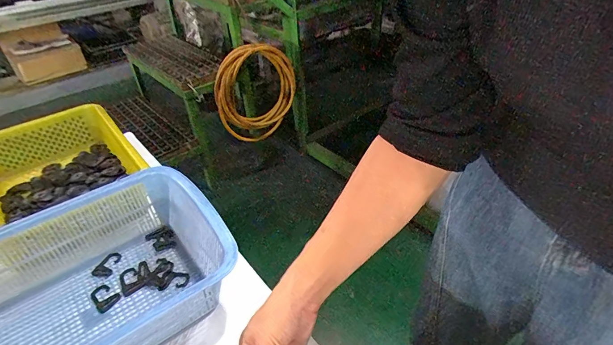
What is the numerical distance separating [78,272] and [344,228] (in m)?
0.421

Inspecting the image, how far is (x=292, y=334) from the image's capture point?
0.357 meters

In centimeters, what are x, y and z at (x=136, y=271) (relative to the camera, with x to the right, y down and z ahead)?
(-25.2, 14.6, 52.1)

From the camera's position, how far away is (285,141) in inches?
70.80

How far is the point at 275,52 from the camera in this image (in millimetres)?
1539

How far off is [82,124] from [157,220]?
1.204 ft

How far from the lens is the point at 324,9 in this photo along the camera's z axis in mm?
1657

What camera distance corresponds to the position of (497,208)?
42.0 cm

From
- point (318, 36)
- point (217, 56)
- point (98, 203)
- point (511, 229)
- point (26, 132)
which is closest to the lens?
point (511, 229)

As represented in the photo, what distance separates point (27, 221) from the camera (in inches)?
18.86

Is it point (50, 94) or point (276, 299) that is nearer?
point (276, 299)

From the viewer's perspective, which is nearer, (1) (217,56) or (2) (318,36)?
(2) (318,36)

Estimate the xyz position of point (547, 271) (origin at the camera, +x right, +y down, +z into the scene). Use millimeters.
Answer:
(264, 109, 386)

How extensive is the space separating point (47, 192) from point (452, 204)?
2.307ft

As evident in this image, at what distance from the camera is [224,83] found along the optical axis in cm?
138.6

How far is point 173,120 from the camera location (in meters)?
1.486

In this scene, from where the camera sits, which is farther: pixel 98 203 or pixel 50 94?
pixel 50 94

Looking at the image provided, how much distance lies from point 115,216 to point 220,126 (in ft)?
3.826

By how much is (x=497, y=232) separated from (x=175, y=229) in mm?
469

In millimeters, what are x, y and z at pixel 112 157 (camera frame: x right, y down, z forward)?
(-397, -30, 719)

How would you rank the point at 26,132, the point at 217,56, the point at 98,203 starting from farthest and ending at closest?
the point at 217,56
the point at 26,132
the point at 98,203

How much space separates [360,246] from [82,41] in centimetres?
262.9

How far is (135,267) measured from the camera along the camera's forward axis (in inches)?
20.72
